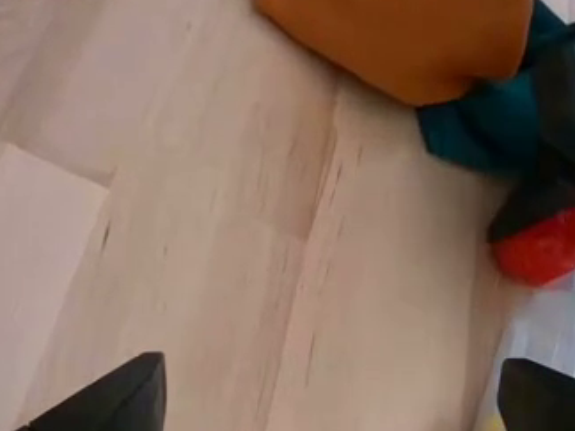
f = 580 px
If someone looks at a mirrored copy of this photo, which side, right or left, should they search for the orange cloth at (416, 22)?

left

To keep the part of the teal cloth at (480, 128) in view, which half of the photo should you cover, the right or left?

left

